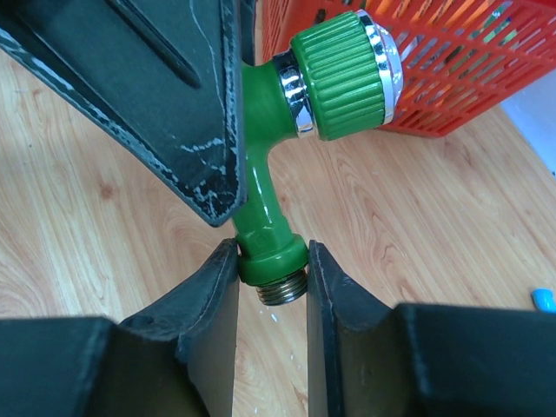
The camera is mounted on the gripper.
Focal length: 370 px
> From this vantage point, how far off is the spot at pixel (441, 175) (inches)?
Close to 19.4 inches.
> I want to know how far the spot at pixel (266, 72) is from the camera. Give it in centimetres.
Its depth is about 11.8 centimetres.
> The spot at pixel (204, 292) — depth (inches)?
Depth: 3.7 inches.
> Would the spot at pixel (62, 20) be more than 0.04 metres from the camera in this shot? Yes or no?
Yes.
